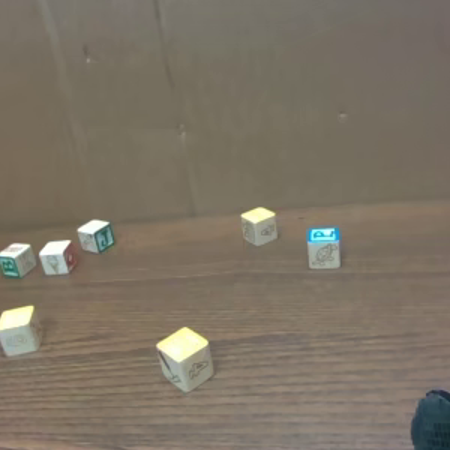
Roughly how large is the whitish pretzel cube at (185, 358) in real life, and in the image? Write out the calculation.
Real size ~ 4.2 cm
Edges: (171, 334), (200, 383)
Apparent size = sqrt((200 - 171)**2 + (383 - 334)**2) = 57 px
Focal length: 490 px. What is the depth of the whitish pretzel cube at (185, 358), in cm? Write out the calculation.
Distance from the camera = focal length * real size / apparent size = 490 * 4.2 / 57 = 36.1 cm
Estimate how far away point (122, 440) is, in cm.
32.8
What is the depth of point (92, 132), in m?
0.635
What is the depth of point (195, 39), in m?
0.548
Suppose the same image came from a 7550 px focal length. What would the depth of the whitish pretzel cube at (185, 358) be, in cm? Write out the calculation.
Distance from the camera = focal length * real size / apparent size = 7550 * 4.2 / 57 = 556.3 cm
